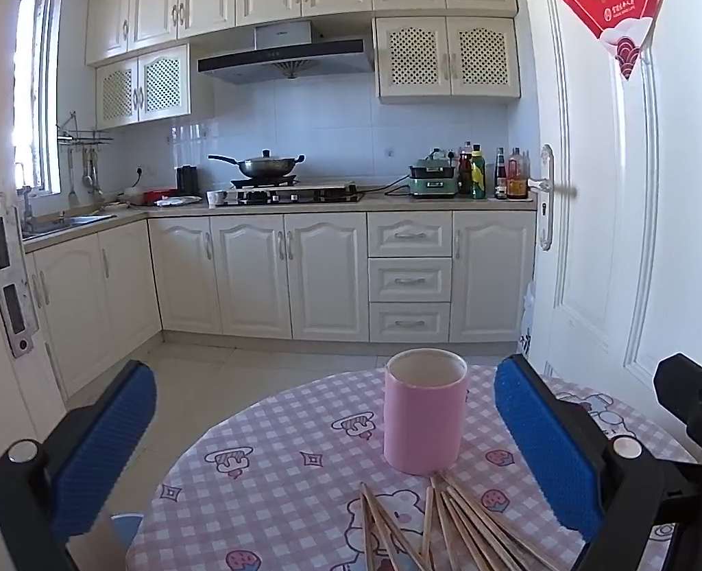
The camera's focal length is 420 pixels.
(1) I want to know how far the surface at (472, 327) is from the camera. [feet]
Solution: From the lens, the surface at (472, 327) is about 6.7 ft away.
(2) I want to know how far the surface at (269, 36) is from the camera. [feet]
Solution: The surface at (269, 36) sits 6.3 ft from the camera.
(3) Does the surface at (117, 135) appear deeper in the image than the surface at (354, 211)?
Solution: Yes.
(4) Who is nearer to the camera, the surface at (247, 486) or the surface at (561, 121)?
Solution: Of the surface at (247, 486) and the surface at (561, 121), the shallower in depth is the surface at (247, 486).
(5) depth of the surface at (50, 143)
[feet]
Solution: The range from the camera to the surface at (50, 143) is 6.3 ft.
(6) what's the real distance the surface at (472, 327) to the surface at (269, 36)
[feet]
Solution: A straight line from the surface at (472, 327) to the surface at (269, 36) would be 6.0 ft long.
